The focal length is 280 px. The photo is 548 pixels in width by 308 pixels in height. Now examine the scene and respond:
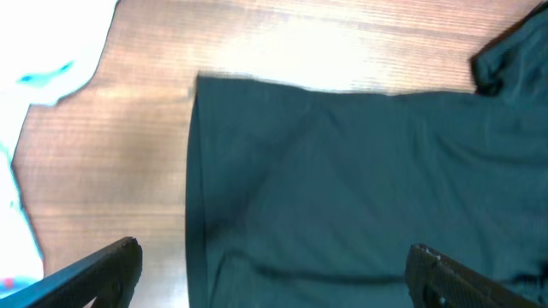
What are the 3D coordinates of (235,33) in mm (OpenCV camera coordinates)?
(-41, -125, 286)

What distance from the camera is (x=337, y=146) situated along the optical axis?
309mm

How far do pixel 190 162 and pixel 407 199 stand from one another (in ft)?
0.821

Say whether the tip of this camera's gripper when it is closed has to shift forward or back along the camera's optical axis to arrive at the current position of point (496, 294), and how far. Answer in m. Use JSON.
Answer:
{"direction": "back", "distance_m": 0.034}

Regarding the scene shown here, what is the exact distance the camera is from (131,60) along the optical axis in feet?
0.884

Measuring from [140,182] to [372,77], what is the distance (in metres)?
0.273

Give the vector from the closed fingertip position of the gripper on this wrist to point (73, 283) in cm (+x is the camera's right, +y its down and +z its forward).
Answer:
(-4.6, -0.4, -3.1)

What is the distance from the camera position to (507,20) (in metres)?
0.345

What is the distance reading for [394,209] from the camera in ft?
1.065

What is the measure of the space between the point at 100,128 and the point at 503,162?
0.468m

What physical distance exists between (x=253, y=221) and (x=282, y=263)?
5.7 cm

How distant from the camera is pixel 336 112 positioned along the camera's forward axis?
1.010 ft

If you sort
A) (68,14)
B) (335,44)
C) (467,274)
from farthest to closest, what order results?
(335,44) → (68,14) → (467,274)

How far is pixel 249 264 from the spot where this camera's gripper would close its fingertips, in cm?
21.9

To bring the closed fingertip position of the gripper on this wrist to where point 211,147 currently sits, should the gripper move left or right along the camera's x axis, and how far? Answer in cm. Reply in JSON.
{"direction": "left", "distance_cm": 6.4}

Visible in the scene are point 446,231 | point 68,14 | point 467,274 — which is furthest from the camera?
point 446,231

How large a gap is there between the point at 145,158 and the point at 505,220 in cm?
43.8

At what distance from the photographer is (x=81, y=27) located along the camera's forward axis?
24.9 centimetres

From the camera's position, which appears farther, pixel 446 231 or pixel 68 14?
pixel 446 231

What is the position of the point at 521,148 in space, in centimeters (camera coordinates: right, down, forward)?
(31.8, -0.8, 35.4)

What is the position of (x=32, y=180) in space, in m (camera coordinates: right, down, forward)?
(-0.227, 0.025, 0.257)

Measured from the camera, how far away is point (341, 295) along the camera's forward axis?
1.033ft

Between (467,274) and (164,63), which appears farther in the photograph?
(164,63)

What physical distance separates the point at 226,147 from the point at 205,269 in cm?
12.8

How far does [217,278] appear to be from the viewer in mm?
290

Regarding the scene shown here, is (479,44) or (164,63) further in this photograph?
(479,44)

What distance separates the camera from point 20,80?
8.98 inches
